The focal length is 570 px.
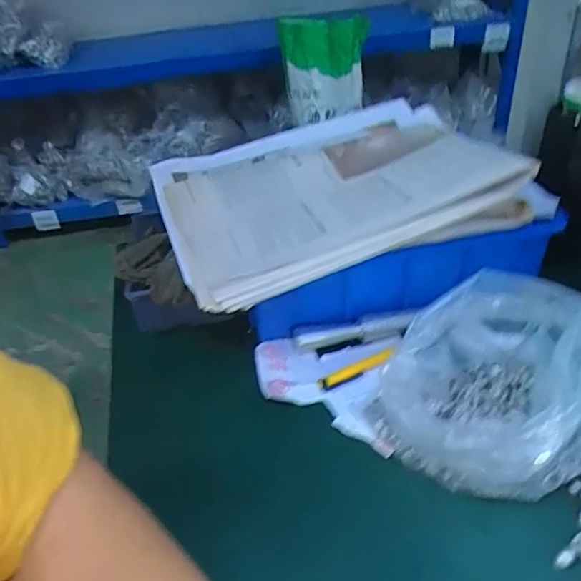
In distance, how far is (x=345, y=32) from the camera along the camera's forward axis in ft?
4.814

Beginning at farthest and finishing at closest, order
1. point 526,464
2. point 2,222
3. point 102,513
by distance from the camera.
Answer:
1. point 2,222
2. point 526,464
3. point 102,513

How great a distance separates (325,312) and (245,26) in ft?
8.373

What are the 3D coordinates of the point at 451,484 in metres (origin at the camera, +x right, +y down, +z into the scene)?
(0.112, 0.135, 0.397)

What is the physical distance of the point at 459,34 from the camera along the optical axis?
1643 mm

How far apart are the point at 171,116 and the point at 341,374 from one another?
2327 mm

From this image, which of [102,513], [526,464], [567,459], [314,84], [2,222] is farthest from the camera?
[2,222]

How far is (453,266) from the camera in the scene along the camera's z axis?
0.508 metres

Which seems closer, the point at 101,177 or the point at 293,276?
the point at 293,276

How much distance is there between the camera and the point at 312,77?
1.555m

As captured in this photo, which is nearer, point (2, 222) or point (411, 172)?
point (411, 172)

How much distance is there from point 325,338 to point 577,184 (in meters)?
0.255

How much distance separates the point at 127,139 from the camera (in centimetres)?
273.4

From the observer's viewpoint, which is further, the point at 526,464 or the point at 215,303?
the point at 215,303

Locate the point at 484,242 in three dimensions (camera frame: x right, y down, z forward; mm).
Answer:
(165, -40, 487)

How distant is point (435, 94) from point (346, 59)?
17.18 inches

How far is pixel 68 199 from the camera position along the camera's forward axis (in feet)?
8.513

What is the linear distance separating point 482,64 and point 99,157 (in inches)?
64.83

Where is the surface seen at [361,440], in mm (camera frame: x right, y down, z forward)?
(54, 114, 436)

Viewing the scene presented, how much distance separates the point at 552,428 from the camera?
1.077 feet

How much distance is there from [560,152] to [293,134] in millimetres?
277

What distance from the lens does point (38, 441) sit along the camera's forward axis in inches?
10.79

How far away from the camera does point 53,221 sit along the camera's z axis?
252.6 centimetres
